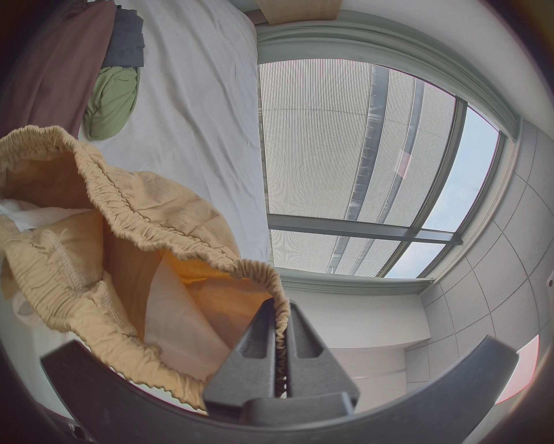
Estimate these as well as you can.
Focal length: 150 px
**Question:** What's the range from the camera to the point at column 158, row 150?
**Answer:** 25.8 centimetres

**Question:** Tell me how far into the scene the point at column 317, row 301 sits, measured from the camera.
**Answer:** 189.6 centimetres

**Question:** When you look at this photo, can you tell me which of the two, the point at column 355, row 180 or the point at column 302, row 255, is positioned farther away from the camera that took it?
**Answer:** The point at column 302, row 255

